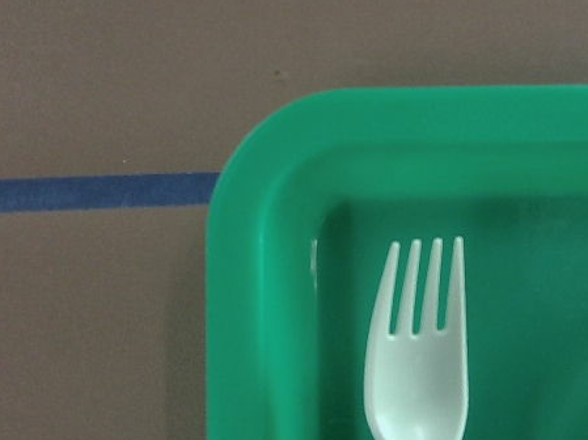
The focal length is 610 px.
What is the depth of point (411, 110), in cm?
14.9
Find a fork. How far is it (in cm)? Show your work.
Position in the image: (415, 371)
Opposite edges: (364, 399), (466, 399)
Span in pixels = 466 - 364 = 102 px
Physical span ≈ 2.5 cm
Distance = focal length * physical span / span in pixels = 610 * 2.5 / 102 = 15.0 cm
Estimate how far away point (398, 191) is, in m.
0.175
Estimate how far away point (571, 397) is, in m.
0.178
